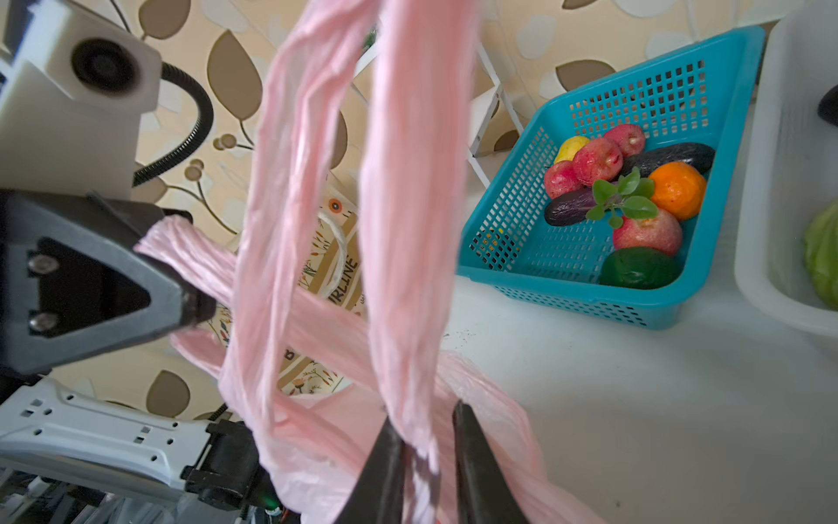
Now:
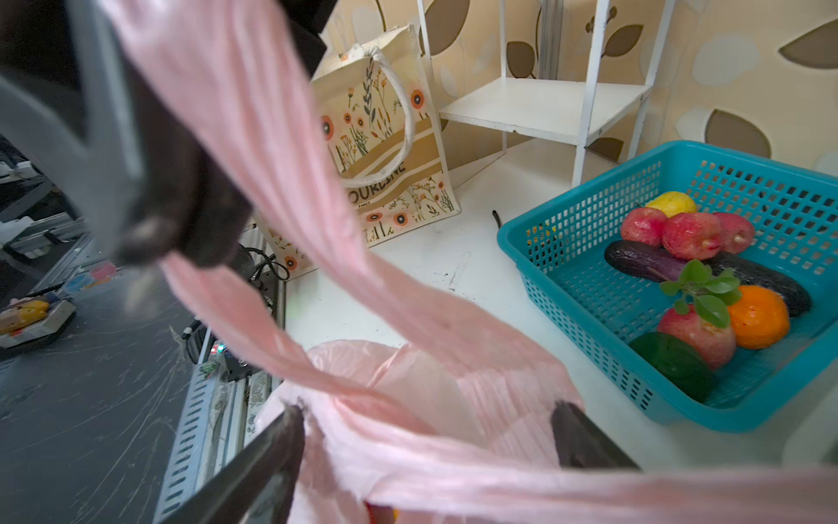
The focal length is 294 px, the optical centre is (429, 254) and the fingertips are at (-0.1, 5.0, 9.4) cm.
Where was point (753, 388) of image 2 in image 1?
[690, 247]
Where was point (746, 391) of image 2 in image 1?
[687, 253]
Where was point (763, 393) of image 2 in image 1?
[696, 240]
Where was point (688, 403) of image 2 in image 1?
[660, 294]
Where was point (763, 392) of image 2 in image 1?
[696, 240]
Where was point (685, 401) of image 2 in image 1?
[657, 294]
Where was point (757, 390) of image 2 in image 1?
[692, 241]
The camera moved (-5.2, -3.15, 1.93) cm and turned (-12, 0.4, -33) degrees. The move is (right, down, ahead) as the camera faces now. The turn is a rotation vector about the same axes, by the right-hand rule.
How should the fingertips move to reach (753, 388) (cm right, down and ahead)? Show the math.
Same point in image 1: (690, 247)
Lens distortion: small
Without the rotation = (690, 247) rotated by (12, -0.4, 33) degrees = (660, 328)
Shift in x = 660 - 753 = -93 px
Pixels from centre = 660 - 429 = 231 px
Depth = (focal length · move right - pixels from centre · move ahead) / shift = (294 · (-5.2) - 231 · 1.93) / (-93) = (-1528.8 - 445.83) / (-93) = -1974.63 / (-93) = 21.2 cm
Right of the camera ≈ 23.4 cm
Down from the camera ≈ 9.1 cm
Offset = (right, down, depth) - fingertips = (23.4, 9.1, 21.2) - (-0.1, 5.0, 9.4) = (23.5, 4.1, 11.8) cm
Between the fingers? no
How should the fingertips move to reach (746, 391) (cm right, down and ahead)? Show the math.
Same point in image 1: (687, 253)
Lens distortion: small
Without the rotation = (687, 253) rotated by (12, -0.4, 33) degrees = (653, 331)
Shift in x = 653 - 746 = -93 px
Pixels from centre = 653 - 429 = 224 px
Depth = (focal length · move right - pixels from centre · move ahead) / shift = (294 · (-5.2) - 224 · 1.93) / (-93) = (-1528.8 - 432.32) / (-93) = -1961.12 / (-93) = 21.1 cm
Right of the camera ≈ 22.7 cm
Down from the camera ≈ 9.3 cm
Offset = (right, down, depth) - fingertips = (22.7, 9.3, 21.1) - (-0.1, 5.0, 9.4) = (22.8, 4.3, 11.7) cm
Between the fingers? no
